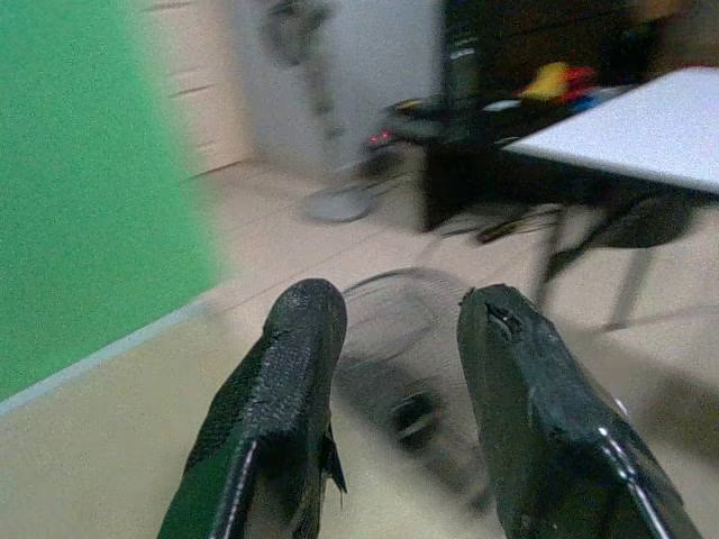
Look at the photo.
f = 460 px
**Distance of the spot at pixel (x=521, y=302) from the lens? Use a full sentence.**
The spot at pixel (x=521, y=302) has a depth from the camera of 8 cm.

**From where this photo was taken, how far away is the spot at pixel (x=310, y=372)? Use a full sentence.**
Measured from the camera, the spot at pixel (x=310, y=372) is 6 cm away.

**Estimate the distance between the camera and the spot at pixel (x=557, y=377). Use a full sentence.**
The estimated depth of the spot at pixel (x=557, y=377) from the camera is 6 cm.

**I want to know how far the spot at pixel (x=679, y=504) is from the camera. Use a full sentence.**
From the look of it, the spot at pixel (x=679, y=504) is 6 cm from the camera.

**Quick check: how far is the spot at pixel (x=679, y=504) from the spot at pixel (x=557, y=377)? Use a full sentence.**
A string stretched from the spot at pixel (x=679, y=504) to the spot at pixel (x=557, y=377) would measure 2 cm.

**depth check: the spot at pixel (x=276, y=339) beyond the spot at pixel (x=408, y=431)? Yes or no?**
no

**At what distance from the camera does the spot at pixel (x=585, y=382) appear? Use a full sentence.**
Seen from the camera, the spot at pixel (x=585, y=382) lies at a depth of 6 cm.

